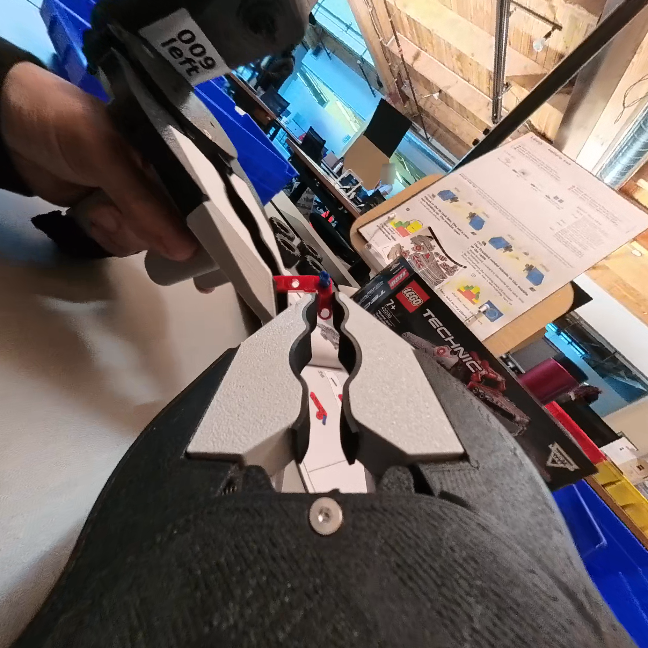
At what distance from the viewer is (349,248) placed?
8.124 ft

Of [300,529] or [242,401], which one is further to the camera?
[242,401]

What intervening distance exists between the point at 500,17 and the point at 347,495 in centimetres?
460.3

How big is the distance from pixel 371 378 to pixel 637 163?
3925mm

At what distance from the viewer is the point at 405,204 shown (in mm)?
530

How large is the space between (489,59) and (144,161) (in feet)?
18.225

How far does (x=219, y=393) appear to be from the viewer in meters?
0.078

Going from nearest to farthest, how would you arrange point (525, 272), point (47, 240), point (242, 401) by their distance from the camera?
point (242, 401), point (47, 240), point (525, 272)

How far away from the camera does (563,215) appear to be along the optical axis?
1.605 ft

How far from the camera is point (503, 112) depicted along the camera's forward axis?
4339mm

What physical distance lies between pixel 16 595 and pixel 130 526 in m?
0.087

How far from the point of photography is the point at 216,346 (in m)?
0.224

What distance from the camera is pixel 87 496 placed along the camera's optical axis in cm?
11.6

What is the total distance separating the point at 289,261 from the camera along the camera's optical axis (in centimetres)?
43.7

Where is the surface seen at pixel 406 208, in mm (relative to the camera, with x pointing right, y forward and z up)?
(155, 527, 219)

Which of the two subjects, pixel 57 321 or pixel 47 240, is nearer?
pixel 57 321

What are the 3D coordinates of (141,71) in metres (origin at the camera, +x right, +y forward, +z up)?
(-0.082, 0.125, 0.114)

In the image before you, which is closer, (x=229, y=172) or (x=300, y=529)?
(x=300, y=529)

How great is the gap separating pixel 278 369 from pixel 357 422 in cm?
2.9

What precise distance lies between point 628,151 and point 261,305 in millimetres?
3800

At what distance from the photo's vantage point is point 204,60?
0.524 ft

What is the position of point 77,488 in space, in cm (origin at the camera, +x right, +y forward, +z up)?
(-10.0, 11.6, -6.6)

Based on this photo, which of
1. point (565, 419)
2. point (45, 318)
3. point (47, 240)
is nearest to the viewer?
point (45, 318)
